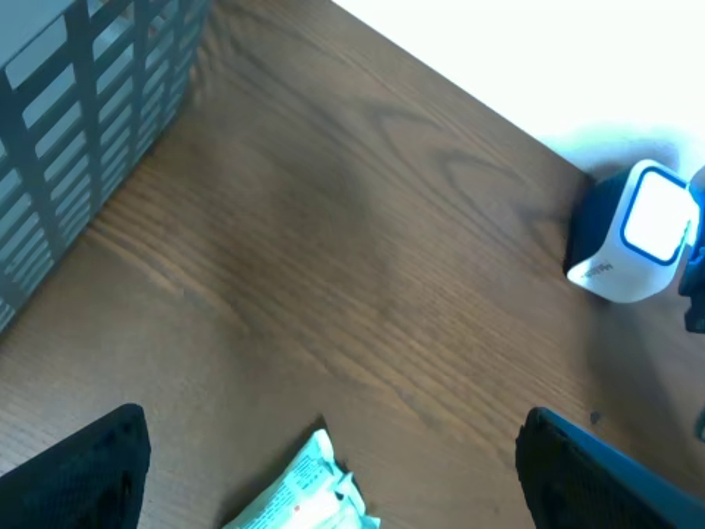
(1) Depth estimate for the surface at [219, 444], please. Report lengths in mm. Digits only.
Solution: 341
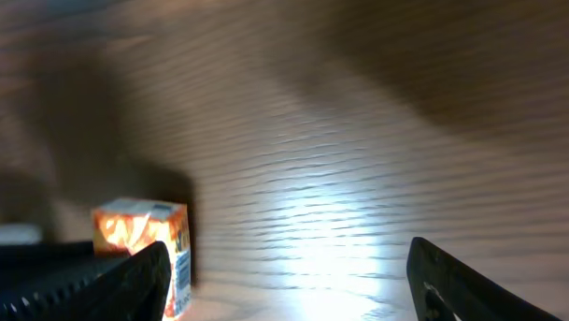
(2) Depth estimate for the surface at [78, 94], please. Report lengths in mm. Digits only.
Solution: 204
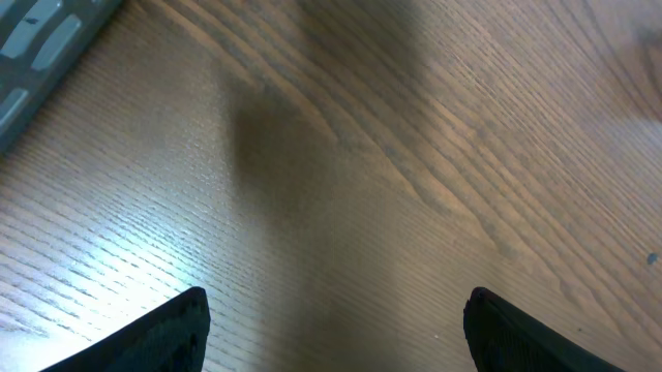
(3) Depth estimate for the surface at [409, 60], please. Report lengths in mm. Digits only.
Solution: 242
